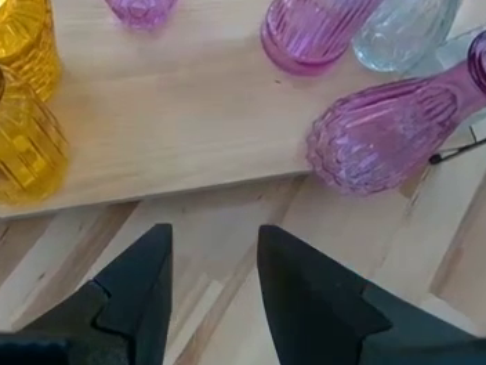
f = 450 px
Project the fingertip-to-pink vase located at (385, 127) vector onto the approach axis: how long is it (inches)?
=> 5.9 in
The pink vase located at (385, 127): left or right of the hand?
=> right
